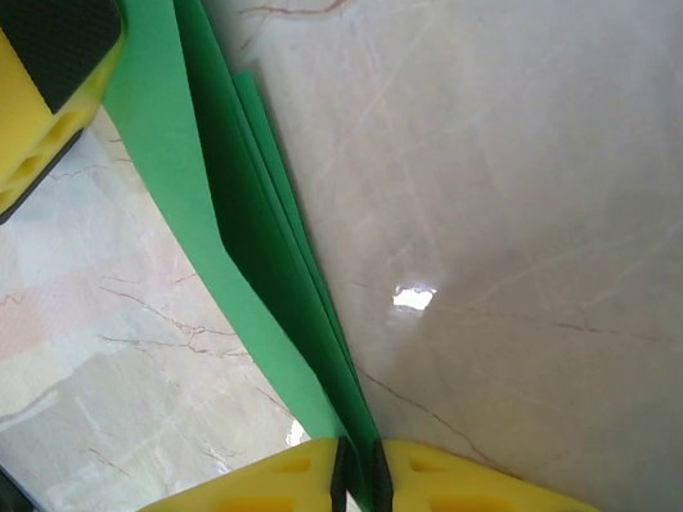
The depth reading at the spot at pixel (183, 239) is 11 centimeters.
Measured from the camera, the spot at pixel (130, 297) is 14 centimeters away.
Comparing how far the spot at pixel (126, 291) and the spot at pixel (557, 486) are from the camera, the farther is the spot at pixel (126, 291).
